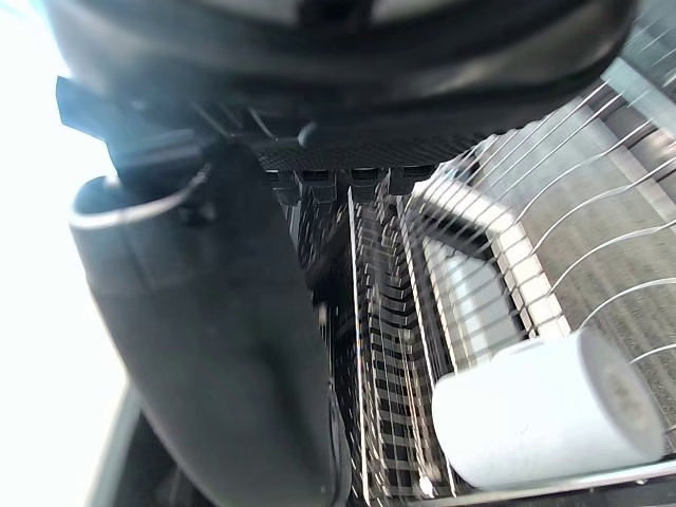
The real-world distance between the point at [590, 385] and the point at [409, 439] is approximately 0.219 m.
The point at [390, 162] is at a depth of 0.079 m.
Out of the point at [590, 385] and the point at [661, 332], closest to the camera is the point at [590, 385].
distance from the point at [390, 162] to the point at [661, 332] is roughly 0.682 m
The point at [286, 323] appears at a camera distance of 0.062 m.
